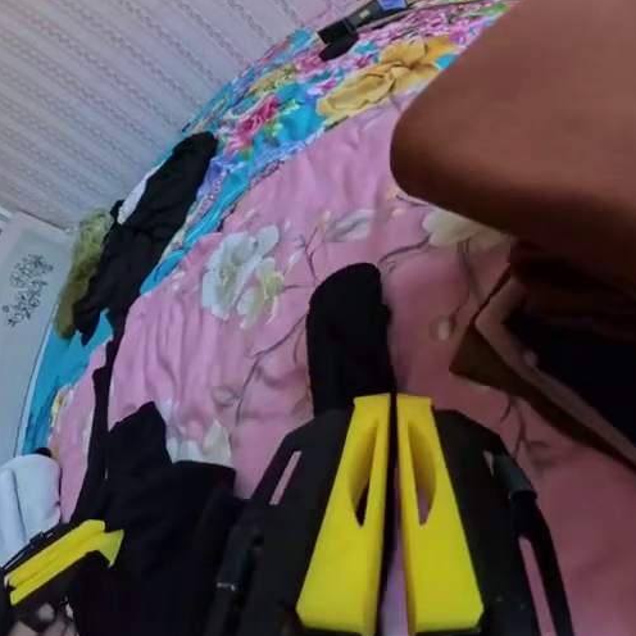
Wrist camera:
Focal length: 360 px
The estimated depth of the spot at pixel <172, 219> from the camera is seven hundred eighty-eight millimetres.
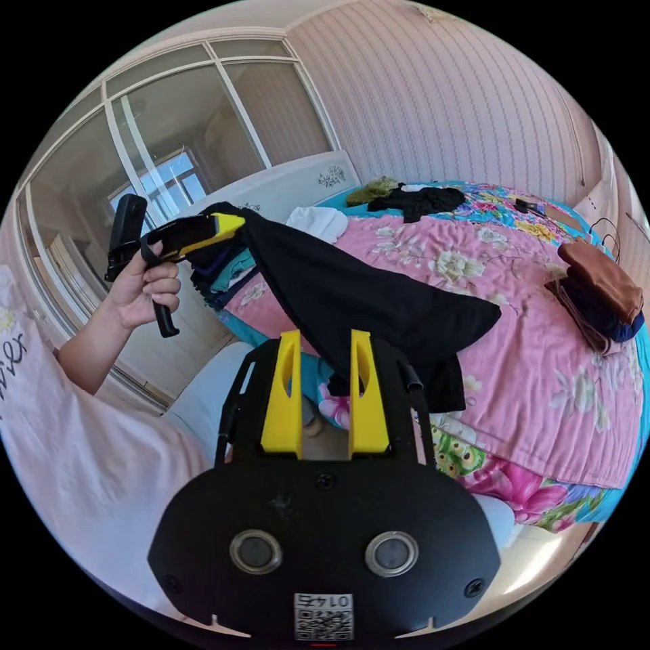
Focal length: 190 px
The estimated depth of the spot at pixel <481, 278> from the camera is four hundred twenty-seven millimetres.
